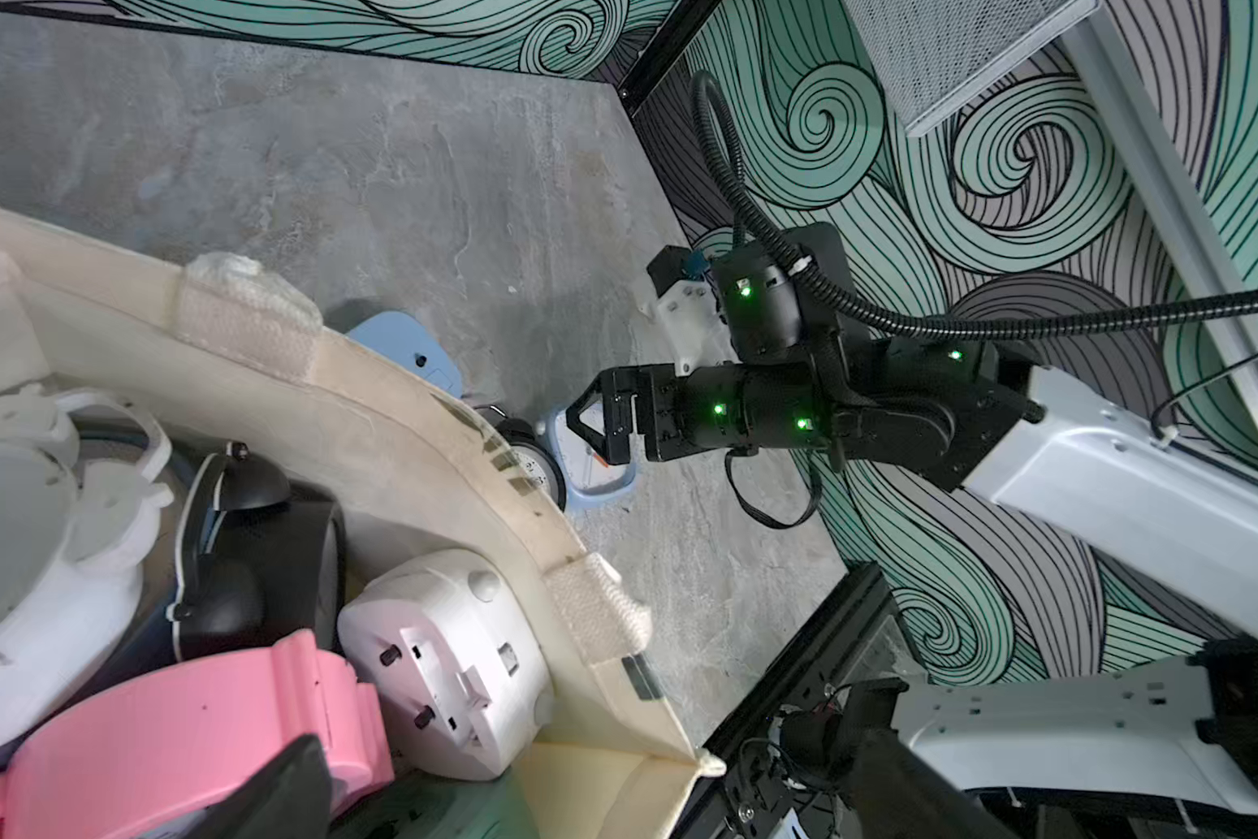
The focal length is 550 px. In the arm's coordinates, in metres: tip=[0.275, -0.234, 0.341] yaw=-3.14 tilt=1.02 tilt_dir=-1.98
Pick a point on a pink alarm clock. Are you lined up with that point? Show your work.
Pink alarm clock: pixel (113, 780)
Going straight down, the gripper lands at: (371, 726)
Offset right in the image ≈ -0.076 m
Offset up in the image ≈ -0.011 m
Image right, in the arm's axes = (cos(yaw), sin(yaw)) = (cos(-3.14), sin(-3.14)) = (-1.000, -0.002)
Image up, in the arm's axes = (-sin(yaw), cos(yaw)) = (0.002, -1.000)
Move = offset right · image right + offset up · image up = -0.076 · (-1.000, -0.002) + (-0.011) · (0.002, -1.000) = (0.076, 0.011) m
Target = tip + move = (0.275, -0.234) + (0.076, 0.011) = (0.351, -0.223) m
Length of the move = √(0.076² + 0.011²) = 0.077 m
Lined up (within 0.02 m)? 0.077 ≥ 0.02, so no
